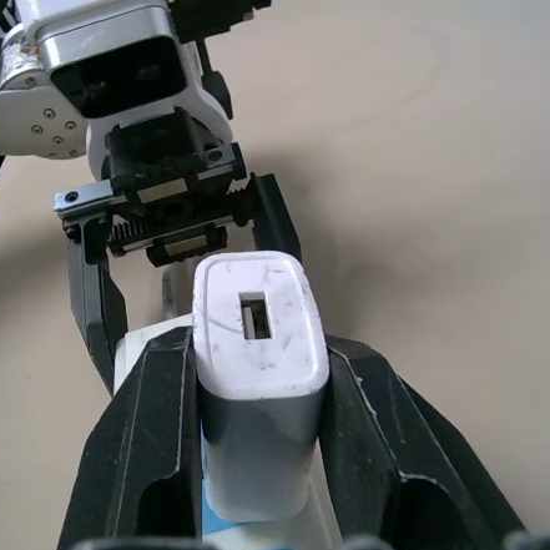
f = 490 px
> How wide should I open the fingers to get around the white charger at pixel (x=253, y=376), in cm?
2.0 centimeters wide.
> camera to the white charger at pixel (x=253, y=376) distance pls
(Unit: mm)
Looks like 81 millimeters.
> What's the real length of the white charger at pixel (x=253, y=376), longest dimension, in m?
Maybe 0.056 meters.
